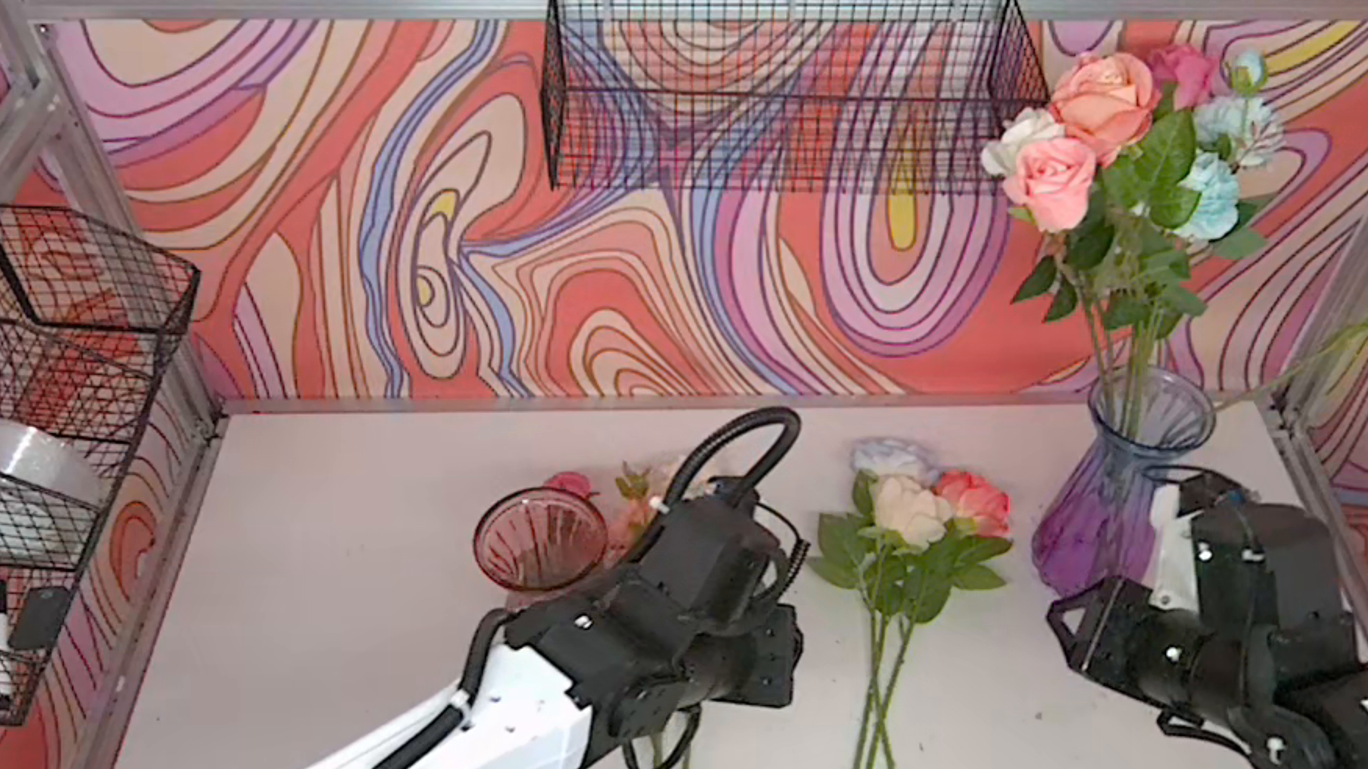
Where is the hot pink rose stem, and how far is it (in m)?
(1188, 75), 0.881 m
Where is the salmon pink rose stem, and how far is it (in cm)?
(1104, 100), 77.9 cm
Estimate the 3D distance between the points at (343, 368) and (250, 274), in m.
0.139
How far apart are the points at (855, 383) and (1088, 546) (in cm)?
35.1
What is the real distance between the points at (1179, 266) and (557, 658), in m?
0.569
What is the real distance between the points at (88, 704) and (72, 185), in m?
0.467
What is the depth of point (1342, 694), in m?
0.544
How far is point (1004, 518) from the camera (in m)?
1.105
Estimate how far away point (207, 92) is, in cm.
99.8
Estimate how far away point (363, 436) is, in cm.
126.4
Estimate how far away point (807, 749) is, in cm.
97.6
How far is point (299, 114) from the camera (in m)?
1.019
